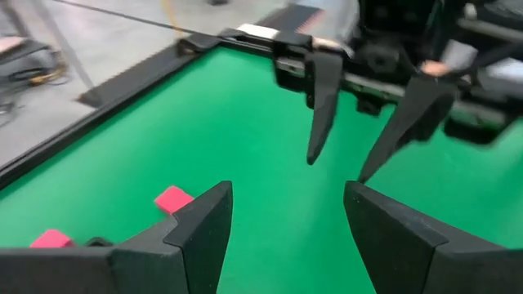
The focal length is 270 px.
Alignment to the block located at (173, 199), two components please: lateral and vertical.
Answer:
left: 12.6 cm / down: 12.0 cm
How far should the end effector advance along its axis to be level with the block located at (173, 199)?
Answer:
19.9 cm
